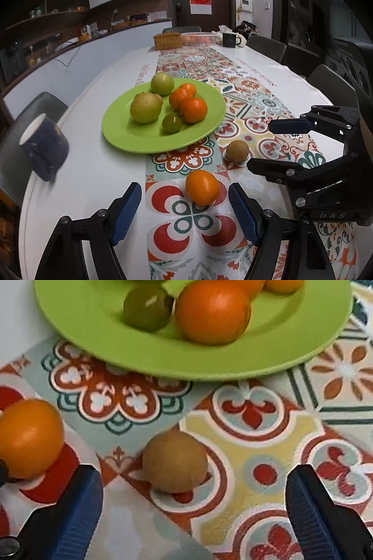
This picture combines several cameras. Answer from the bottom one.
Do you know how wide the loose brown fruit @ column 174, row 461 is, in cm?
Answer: 2.8 cm.
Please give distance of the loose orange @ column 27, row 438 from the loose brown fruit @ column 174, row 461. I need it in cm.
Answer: 6.2 cm.
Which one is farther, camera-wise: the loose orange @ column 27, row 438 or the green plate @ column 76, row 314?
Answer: The green plate.
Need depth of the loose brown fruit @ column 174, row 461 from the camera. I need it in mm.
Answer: 152 mm.
